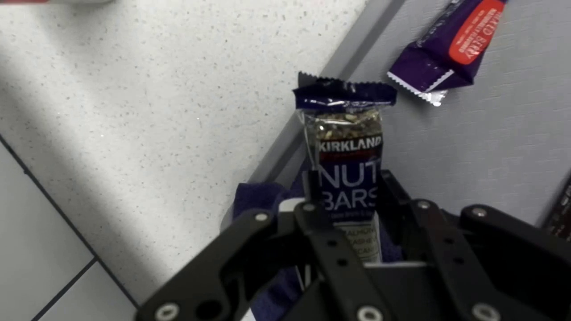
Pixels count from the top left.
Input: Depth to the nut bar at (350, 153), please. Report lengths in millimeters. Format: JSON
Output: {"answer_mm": 146}
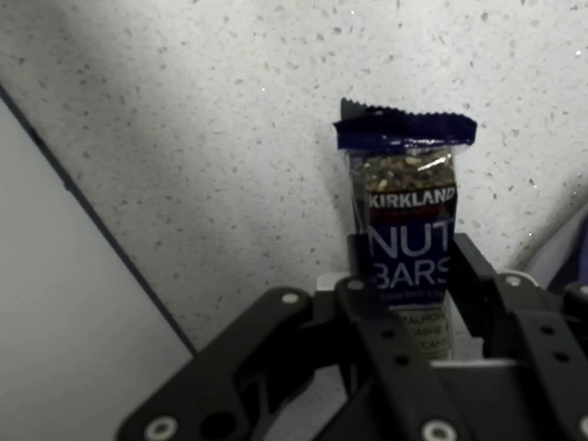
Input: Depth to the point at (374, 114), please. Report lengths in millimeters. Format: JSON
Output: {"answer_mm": 143}
